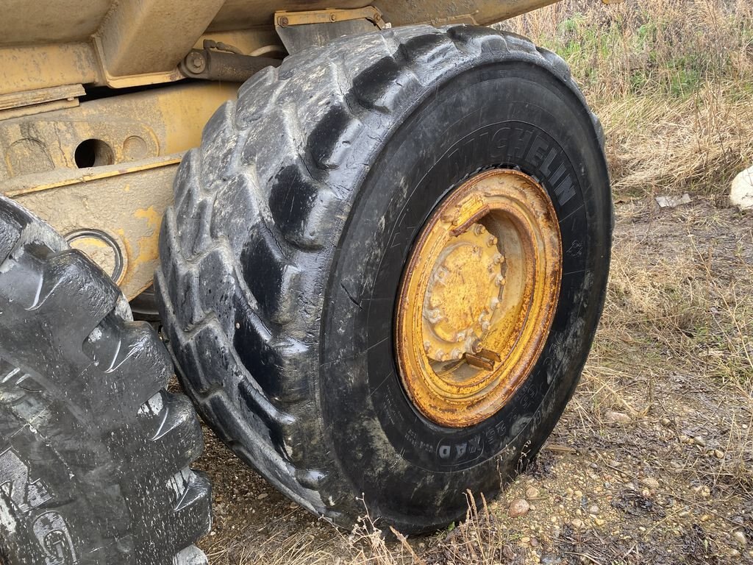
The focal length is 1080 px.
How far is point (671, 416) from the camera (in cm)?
446.8
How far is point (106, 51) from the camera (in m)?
3.208
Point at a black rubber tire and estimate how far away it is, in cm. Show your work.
Location: (344, 252)
Opposite edges: (287, 494), (457, 26)
Size in the image = sqrt((457 - 287)^2 + (494 - 26)^2) = 498 px
True size: about 145.0 cm
Depth = focal length * true size / size in the image = 1080 * 145.0 / 498 = 314.5 cm
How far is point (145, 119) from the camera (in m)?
3.400
